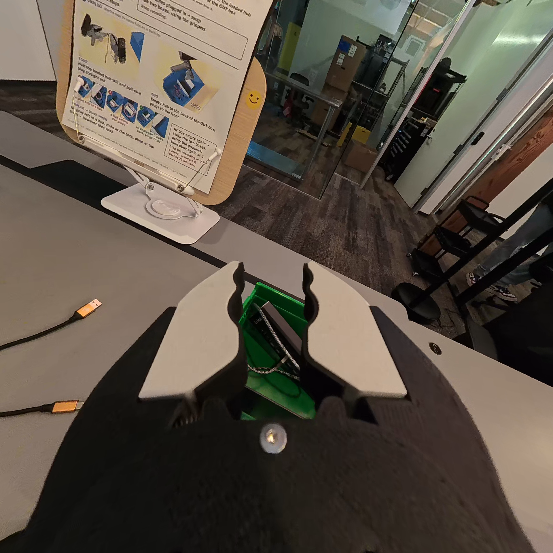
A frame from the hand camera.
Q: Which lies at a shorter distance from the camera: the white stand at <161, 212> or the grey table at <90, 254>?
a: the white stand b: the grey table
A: b: the grey table
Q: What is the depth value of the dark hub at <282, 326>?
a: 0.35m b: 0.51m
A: a: 0.35m
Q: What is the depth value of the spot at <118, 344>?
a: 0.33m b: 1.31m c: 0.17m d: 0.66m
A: a: 0.33m
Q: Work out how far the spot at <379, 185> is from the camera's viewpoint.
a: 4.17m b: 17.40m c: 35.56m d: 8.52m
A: a: 4.17m
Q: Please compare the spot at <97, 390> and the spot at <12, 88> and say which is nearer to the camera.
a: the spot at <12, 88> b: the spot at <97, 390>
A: b: the spot at <97, 390>
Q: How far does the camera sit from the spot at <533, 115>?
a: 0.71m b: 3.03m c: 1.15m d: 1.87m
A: b: 3.03m
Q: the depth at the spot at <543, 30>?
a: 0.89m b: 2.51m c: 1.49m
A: b: 2.51m
